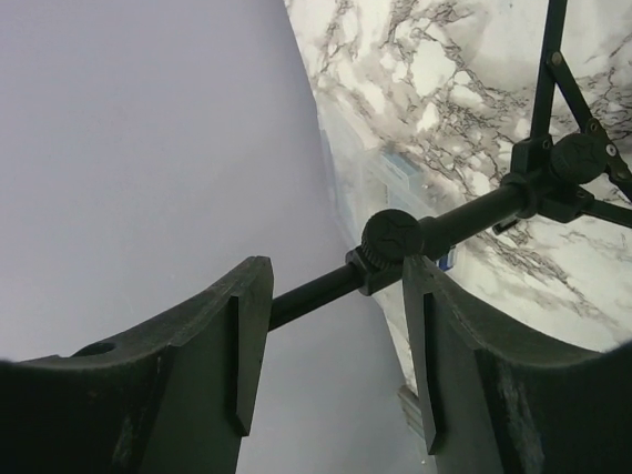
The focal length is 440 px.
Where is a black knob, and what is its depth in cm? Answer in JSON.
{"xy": [578, 157], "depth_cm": 18.6}
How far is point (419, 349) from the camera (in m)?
0.113
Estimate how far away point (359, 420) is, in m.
0.712
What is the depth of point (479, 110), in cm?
30.7
